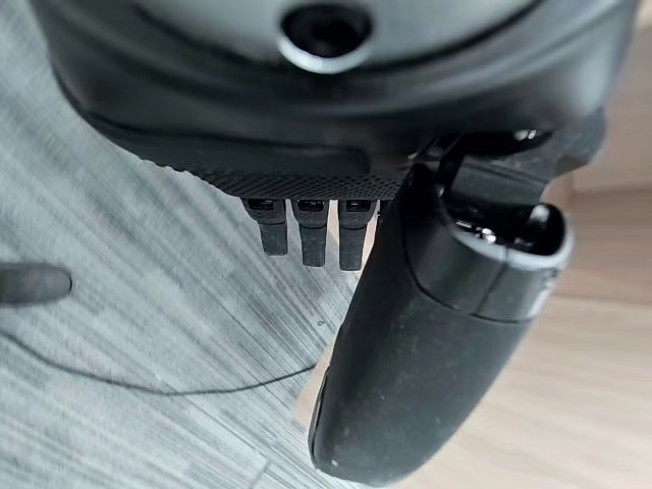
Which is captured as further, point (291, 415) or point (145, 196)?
point (291, 415)

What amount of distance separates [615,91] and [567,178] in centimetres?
16.5

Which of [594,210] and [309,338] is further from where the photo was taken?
[309,338]

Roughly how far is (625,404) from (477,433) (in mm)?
182

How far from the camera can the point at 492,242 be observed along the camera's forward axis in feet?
0.168

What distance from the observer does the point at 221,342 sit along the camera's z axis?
659mm

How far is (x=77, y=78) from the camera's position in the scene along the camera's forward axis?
4.8cm

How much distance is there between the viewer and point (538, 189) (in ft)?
0.183

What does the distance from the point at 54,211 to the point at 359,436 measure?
0.604 meters

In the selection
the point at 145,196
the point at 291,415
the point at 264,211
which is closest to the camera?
the point at 264,211

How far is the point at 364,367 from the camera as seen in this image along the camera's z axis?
6.4 cm

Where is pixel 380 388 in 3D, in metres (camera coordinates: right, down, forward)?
(0.008, 0.027, 0.064)

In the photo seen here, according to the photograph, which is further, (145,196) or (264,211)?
(145,196)

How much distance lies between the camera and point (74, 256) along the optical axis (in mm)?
491

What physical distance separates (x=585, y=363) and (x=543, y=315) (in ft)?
0.287

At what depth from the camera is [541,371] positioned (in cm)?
44.4

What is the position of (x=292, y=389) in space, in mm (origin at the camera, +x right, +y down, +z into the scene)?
(-122, 339, 786)

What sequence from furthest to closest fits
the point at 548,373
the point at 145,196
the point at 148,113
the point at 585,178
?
1. the point at 585,178
2. the point at 145,196
3. the point at 548,373
4. the point at 148,113

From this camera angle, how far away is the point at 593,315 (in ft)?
1.474

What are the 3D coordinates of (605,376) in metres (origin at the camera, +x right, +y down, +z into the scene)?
(0.344, 0.156, 0.399)

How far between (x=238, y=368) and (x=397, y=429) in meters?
0.699

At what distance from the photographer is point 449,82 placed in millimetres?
44

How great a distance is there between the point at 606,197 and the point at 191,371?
883 millimetres
